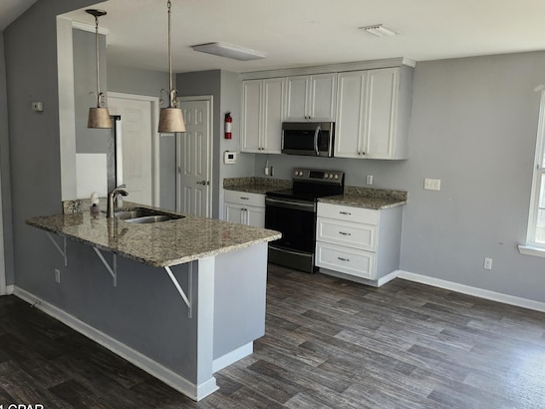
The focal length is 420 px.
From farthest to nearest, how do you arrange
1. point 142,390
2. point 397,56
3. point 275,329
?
point 397,56 > point 275,329 > point 142,390

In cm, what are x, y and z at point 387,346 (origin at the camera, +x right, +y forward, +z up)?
(86, 321, -107)

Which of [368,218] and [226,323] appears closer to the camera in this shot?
[226,323]

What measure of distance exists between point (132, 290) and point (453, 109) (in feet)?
11.4

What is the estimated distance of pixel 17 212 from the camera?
3.94 metres

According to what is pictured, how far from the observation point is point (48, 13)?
3230mm

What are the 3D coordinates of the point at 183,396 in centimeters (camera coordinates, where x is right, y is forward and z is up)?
(-52, 254, -113)

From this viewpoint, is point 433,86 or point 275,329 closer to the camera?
point 275,329

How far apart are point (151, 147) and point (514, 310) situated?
452 cm

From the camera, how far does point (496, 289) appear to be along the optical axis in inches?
164

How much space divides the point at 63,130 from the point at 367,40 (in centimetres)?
254

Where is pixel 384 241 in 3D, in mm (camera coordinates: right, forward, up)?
(1173, 4441, -391)

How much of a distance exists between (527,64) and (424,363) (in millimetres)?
2823

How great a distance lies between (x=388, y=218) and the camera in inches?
175

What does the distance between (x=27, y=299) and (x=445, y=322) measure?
12.3ft

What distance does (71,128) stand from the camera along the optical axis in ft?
10.9

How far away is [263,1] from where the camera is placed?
257 cm

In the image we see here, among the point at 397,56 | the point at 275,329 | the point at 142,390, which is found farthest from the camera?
the point at 397,56

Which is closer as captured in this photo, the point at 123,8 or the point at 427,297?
the point at 123,8

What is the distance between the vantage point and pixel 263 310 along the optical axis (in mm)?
3100

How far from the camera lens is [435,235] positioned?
4.50m

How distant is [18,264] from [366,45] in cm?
378

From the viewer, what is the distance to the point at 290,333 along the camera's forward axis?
3395 millimetres
